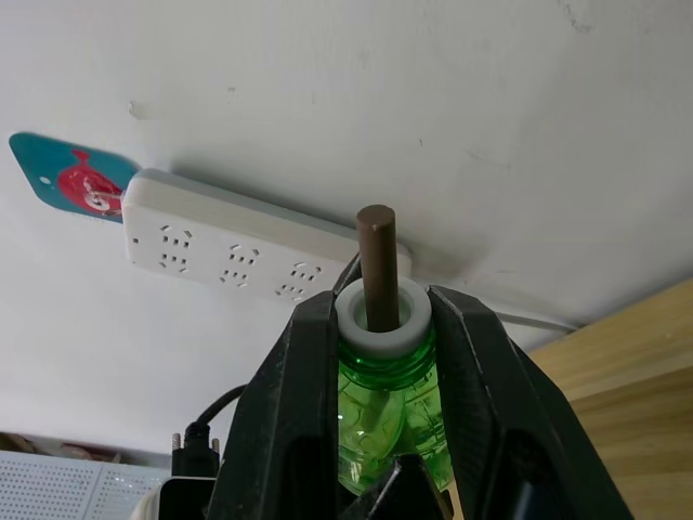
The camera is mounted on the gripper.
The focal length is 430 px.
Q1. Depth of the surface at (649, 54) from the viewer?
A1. 17.5 cm

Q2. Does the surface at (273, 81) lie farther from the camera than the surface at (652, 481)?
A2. no

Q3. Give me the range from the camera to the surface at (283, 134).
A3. 23.6 cm

